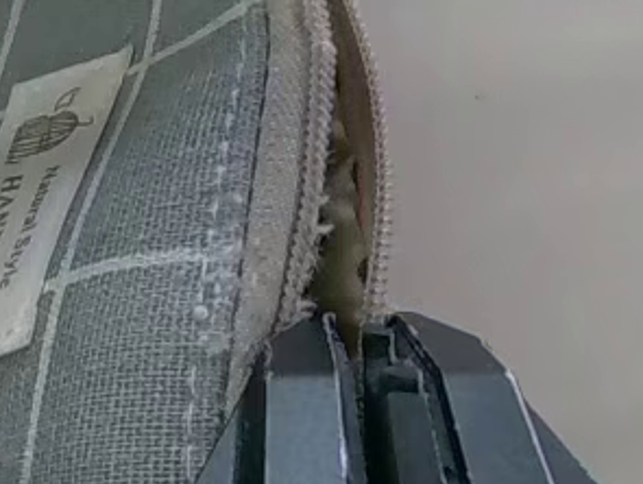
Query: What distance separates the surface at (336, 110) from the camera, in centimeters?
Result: 11.4 cm.
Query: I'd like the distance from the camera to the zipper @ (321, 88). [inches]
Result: 4.0 in.
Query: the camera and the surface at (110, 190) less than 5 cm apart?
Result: Nope.
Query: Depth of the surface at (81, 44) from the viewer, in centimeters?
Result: 13.0 cm.
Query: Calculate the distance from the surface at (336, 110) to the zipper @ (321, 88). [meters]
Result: 0.011 m.
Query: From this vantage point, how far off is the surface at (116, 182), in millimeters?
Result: 109 mm.
